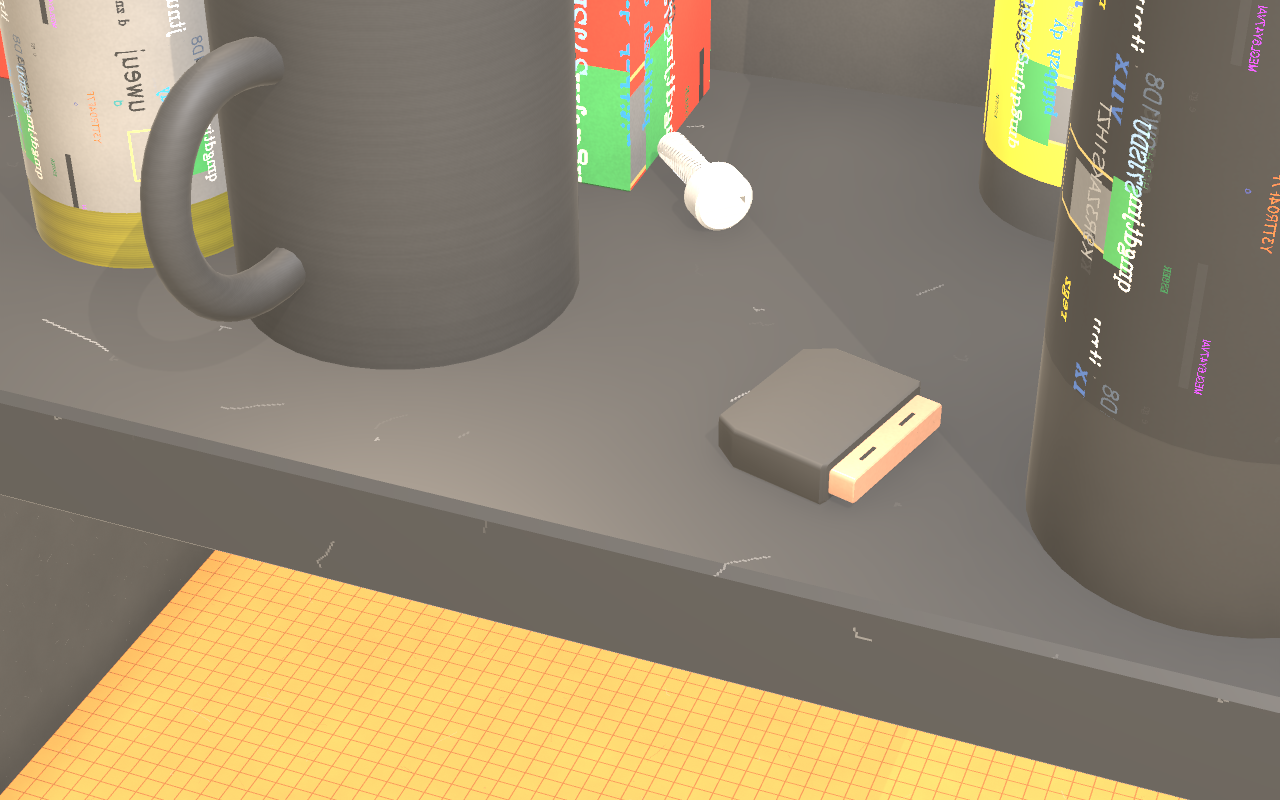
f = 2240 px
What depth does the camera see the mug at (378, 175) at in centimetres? 46.2
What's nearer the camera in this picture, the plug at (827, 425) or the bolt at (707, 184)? plug
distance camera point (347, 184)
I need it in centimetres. 46.4
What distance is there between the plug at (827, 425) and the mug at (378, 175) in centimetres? 10.6
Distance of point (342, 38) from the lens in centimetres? 44.5
